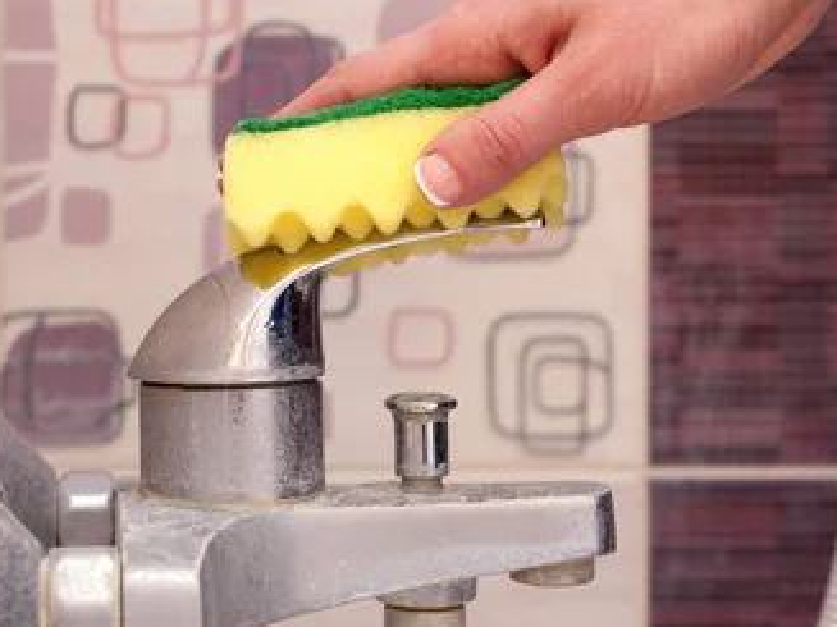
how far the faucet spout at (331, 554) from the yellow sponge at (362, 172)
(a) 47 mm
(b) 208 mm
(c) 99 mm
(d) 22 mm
c
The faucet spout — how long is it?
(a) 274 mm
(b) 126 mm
b
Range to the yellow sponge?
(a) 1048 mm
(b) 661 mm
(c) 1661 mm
b
